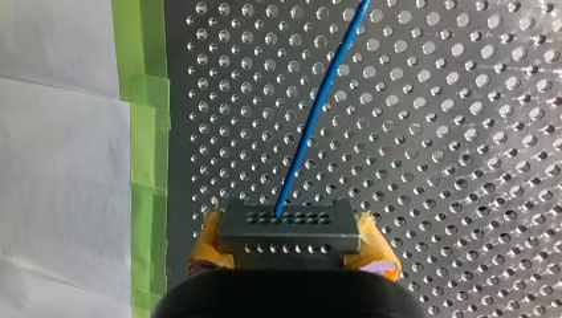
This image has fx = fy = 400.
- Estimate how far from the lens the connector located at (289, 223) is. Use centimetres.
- It's roughly 12 centimetres from the lens.
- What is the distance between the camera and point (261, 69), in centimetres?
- About 33 centimetres from the camera.
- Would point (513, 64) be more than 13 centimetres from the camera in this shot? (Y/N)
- Y.
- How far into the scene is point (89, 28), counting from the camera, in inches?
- Roughly 14 inches from the viewpoint.
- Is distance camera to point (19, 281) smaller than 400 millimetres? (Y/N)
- N.
